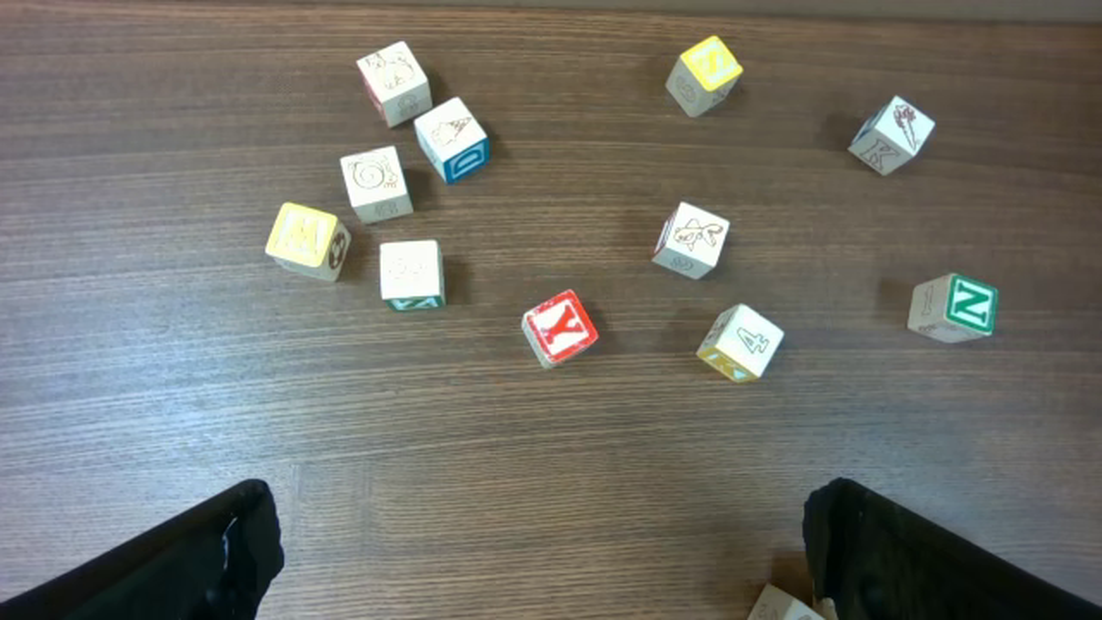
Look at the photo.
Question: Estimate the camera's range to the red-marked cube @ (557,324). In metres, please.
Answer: about 0.291 m

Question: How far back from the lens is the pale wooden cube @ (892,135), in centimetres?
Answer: about 33.7 cm

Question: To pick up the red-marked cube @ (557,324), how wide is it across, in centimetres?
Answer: about 3.4 cm

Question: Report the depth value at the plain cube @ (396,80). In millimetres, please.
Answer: about 314 mm

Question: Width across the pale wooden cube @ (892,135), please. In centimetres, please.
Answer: about 3.5 cm

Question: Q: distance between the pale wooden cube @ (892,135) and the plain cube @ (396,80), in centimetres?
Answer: about 29.7 cm

